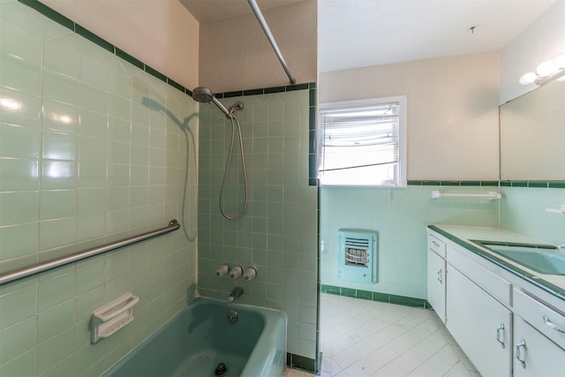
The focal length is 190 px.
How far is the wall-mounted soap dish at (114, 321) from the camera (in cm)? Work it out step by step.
Edges: (89, 329), (138, 301)
Actual size ≈ 26.2 cm
Size in the image = sqrt((138 - 89)^2 + (329 - 301)^2) = 56 px
Depth = focal length * actual size / size in the image = 190 * 26.2 / 56 = 88.9 cm
